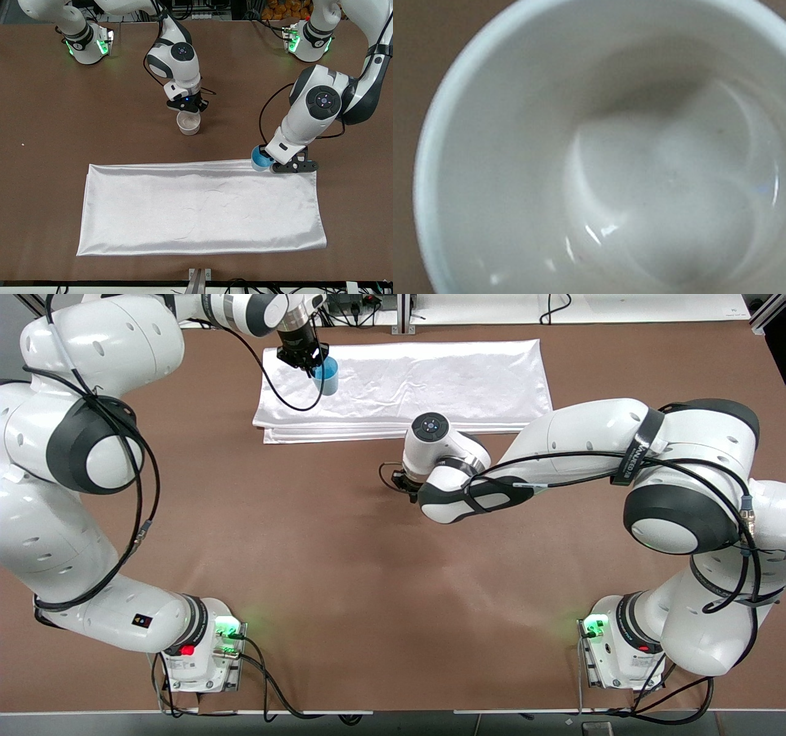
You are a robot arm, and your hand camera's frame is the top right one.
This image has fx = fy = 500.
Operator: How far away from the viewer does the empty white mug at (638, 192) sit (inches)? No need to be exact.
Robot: 7 in
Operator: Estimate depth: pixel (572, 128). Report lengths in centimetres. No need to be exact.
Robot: 18 cm
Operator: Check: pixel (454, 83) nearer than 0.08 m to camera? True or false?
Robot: false
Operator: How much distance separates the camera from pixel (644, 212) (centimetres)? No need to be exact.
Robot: 18 cm
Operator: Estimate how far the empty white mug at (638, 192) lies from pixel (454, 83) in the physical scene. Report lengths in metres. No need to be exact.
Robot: 0.09 m
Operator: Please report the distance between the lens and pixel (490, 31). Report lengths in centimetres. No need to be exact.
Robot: 11 cm
